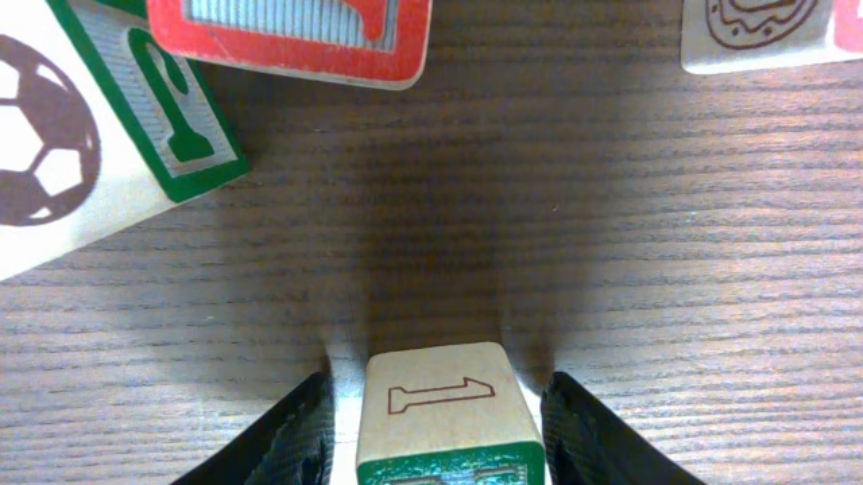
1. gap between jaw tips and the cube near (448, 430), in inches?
1.0 in
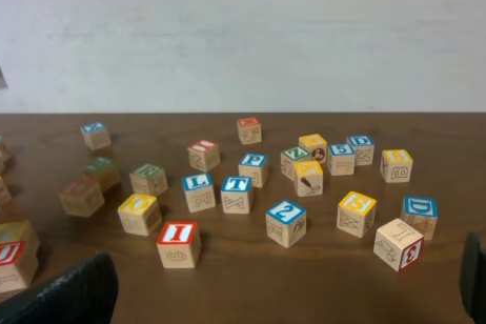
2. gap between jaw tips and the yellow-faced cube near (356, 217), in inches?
10.0 in
